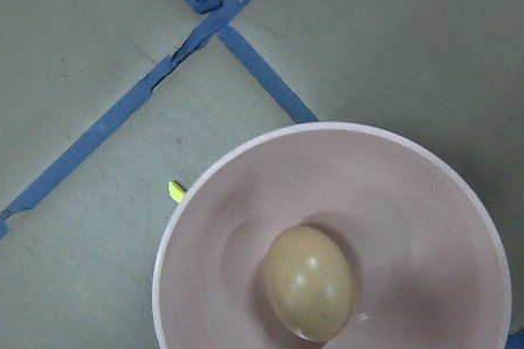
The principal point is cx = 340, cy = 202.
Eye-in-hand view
- camera frame is x forward, y right, z up. where is the egg, in millimetres?
= [253, -15, -35]
